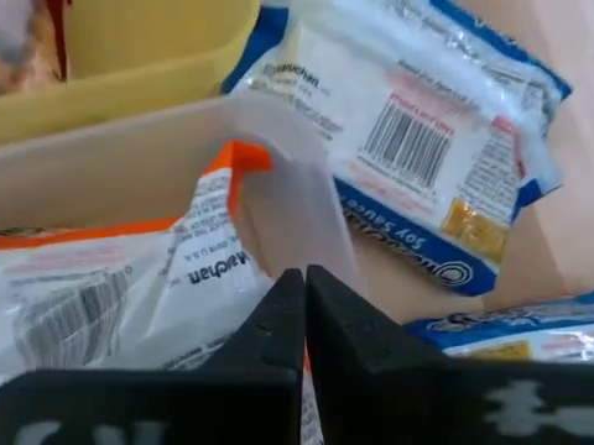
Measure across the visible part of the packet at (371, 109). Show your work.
Actual size ≈ 11.5 cm
Opposite edges: (277, 47), (519, 207)
Size in pixels = √((519 - 277)² + (207 - 47)²) = 290 px
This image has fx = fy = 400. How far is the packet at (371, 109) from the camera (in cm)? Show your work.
Distance from the camera = focal length · actual size / size in pixels = 400 · 11.5 / 290 = 15.9 cm
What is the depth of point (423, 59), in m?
0.150
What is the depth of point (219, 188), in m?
0.109
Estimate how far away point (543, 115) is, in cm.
17.3
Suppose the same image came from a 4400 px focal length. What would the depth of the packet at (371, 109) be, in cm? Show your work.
Distance from the camera = focal length · actual size / size in pixels = 4400 · 11.5 / 290 = 174.5 cm
